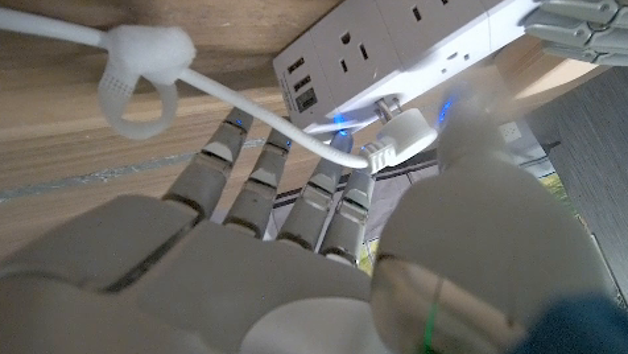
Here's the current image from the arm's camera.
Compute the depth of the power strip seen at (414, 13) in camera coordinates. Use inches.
Roughly 5.6 in.

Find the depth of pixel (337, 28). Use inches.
Close to 6.4 in.

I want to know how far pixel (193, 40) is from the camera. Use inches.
I'd say 6.1 in.

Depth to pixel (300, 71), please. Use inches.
Pixel (300, 71) sits about 6.8 in away.

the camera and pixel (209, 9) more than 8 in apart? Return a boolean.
false

